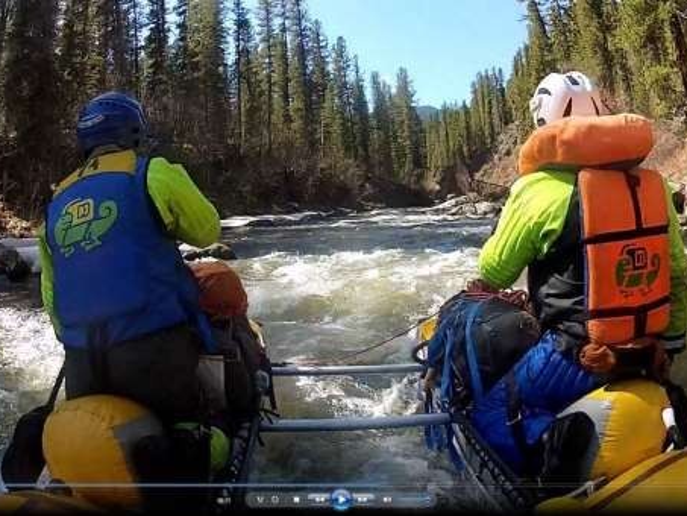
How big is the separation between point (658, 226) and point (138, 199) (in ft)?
7.18

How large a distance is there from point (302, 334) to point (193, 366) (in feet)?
18.4

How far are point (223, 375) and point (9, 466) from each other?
41.4 inches

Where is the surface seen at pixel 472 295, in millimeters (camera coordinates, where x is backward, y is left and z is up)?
(-4123, -715, -206)

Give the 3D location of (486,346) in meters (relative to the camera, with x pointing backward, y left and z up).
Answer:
(-3.63, -0.70, -0.43)

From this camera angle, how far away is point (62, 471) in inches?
111

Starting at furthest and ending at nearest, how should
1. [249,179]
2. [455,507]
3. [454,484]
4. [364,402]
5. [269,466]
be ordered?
[249,179], [364,402], [269,466], [454,484], [455,507]

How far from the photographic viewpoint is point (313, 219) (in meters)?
39.9

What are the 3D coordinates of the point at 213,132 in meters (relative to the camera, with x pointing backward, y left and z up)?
(-53.88, 9.47, 9.08)

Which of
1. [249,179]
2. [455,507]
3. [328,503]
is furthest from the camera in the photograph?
[249,179]

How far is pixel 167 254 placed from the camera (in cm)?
325

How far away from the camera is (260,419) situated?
405 centimetres

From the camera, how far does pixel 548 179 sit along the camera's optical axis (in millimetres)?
3237

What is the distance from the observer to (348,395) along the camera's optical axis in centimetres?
622

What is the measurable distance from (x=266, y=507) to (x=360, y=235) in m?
20.8

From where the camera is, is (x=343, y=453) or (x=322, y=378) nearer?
(x=343, y=453)

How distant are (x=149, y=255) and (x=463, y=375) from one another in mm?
1715

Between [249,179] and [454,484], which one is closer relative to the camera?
[454,484]

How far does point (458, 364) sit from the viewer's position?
12.7ft

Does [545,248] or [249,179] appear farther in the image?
[249,179]

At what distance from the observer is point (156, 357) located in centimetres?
309

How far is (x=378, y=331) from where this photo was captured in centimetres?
877

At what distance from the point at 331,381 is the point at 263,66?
65.7 meters
